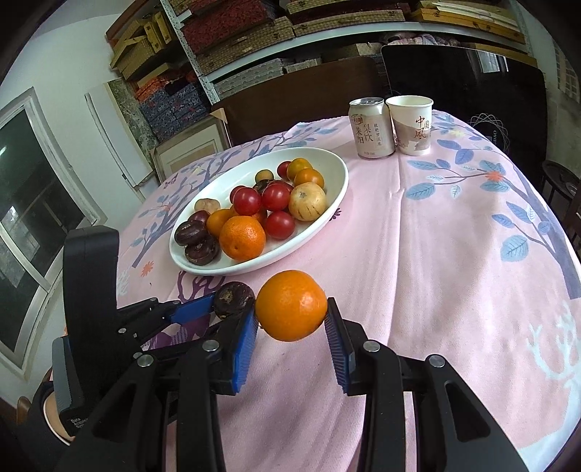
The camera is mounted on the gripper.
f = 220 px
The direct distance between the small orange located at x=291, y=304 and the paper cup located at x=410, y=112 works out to 0.291 m.
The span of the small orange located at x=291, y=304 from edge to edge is 0.034 m.
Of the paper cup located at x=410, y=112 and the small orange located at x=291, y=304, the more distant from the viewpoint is the paper cup.
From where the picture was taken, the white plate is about 0.291 m away.
